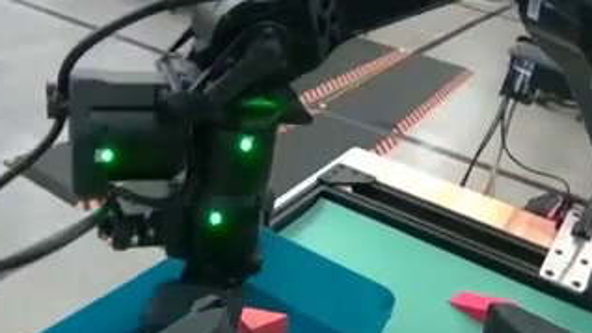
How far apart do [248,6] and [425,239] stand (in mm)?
453

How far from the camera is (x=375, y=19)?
376 mm

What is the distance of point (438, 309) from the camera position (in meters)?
0.607

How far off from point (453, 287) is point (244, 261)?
12.47 inches

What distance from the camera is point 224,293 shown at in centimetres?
40.0

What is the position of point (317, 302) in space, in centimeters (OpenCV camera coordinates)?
(2.1, 13.0, 56.9)

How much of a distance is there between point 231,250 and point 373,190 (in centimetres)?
41.8

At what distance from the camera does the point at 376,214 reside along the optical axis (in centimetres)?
74.7

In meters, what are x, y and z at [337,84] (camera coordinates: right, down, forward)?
(0.243, -0.464, 3.527)

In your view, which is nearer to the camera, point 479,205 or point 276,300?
point 276,300

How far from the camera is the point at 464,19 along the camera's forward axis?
507.5cm

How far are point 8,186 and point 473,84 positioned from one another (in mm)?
2773

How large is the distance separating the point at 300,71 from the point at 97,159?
0.439ft

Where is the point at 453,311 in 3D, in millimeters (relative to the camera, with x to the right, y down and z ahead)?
(162, 149, 606)

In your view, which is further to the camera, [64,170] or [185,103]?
[64,170]

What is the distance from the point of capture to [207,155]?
38.5 centimetres

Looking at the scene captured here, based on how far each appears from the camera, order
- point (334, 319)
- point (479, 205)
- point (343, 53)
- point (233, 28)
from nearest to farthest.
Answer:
point (233, 28) → point (334, 319) → point (479, 205) → point (343, 53)

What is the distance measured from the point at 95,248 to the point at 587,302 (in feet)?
5.340

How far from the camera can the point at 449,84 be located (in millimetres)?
3762

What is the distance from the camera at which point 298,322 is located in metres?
0.563

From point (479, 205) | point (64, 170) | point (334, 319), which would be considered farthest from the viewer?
point (64, 170)

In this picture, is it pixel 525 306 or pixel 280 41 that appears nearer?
pixel 280 41

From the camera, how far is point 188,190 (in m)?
0.398
